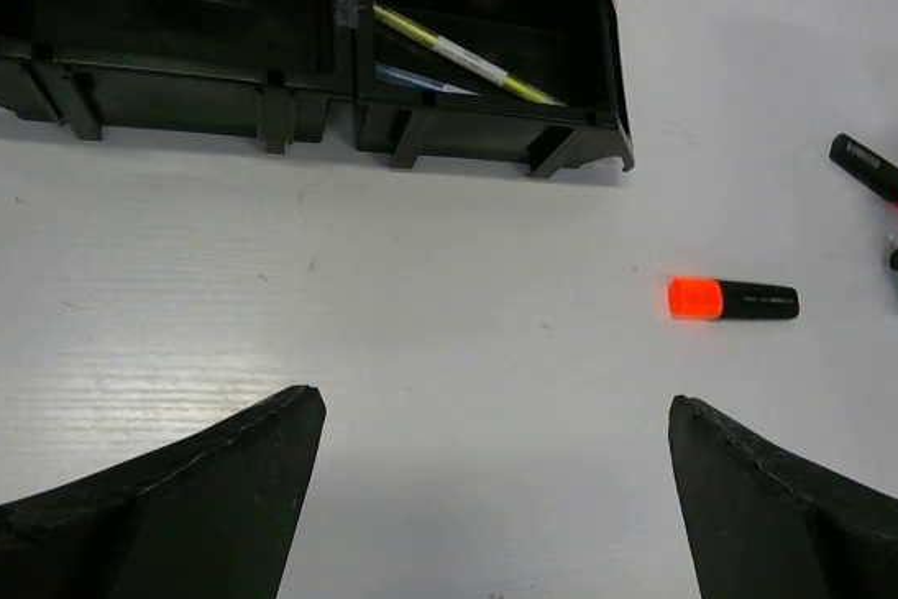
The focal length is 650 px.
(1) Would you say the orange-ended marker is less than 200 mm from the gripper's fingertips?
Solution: no
